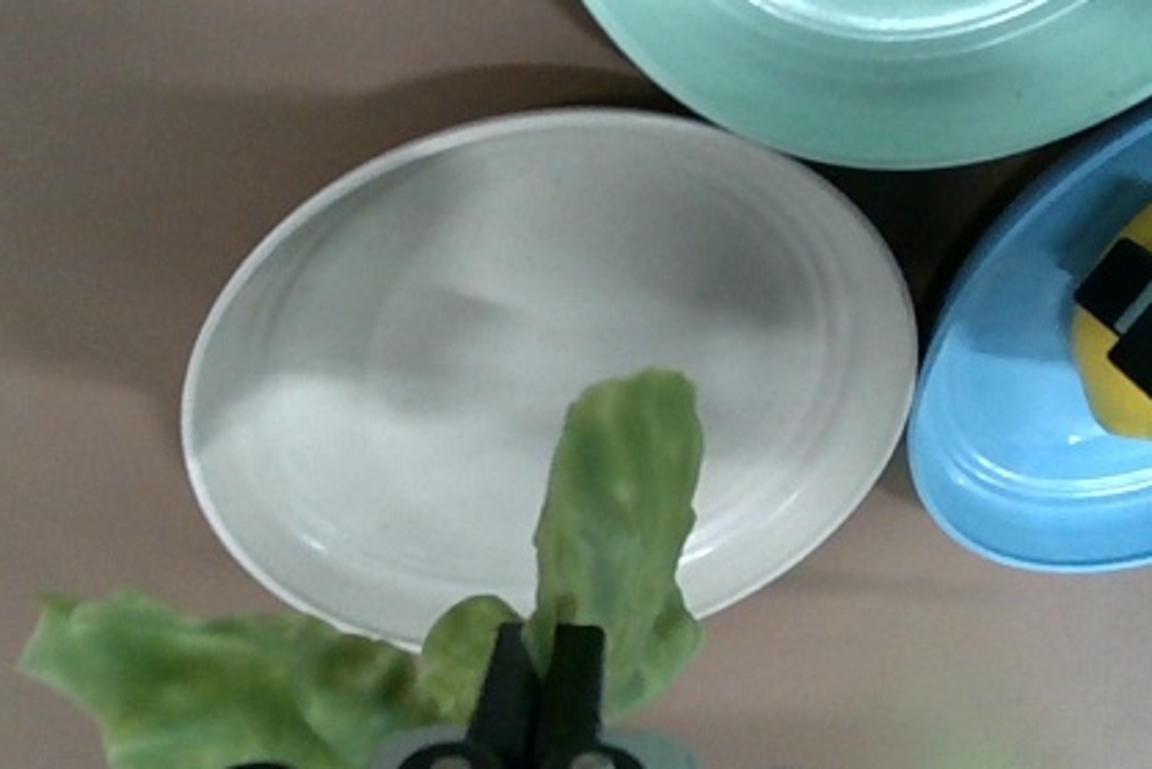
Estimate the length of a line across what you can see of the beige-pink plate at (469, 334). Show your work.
Physical size ≈ 19.0 cm
Edges: (181, 409), (913, 335)
Size in pixels = √((913 - 181)² + (409 - 335)²) = 736 px
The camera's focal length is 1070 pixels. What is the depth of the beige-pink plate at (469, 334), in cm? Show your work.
Distance from the camera = focal length · physical size / size in pixels = 1070 · 19.0 / 736 = 27.6 cm
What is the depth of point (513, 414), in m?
0.302
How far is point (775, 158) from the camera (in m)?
0.248
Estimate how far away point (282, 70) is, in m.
0.238
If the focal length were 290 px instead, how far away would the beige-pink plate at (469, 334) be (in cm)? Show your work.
Distance from the camera = focal length · physical size / size in pixels = 290 · 19.0 / 736 = 7.5 cm
